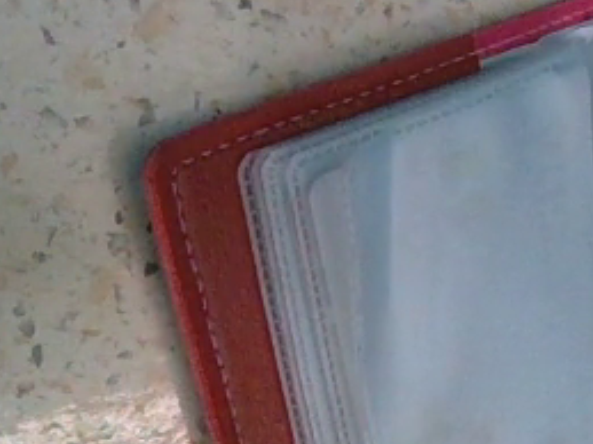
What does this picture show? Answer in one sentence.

It shows the corner of an open reddish-brown holder with stitched edges and clear plastic sleeves, lying on a pale speckled surface.

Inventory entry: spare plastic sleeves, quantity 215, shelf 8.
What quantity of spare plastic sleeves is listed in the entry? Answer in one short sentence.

The entry lists 215 spare plastic sleeves.

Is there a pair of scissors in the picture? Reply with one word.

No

In three-dimensional space, how far apart are point 335,181 and point 69,387? Roughly is fine.

0.05 m.

